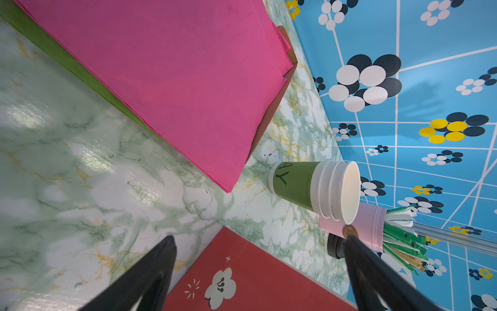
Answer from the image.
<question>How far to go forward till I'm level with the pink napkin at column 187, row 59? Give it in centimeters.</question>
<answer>12.0 cm</answer>
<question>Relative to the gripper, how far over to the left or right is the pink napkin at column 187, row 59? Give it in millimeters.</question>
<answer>Left: 66 mm</answer>
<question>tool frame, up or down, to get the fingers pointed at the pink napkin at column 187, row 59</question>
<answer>Up</answer>
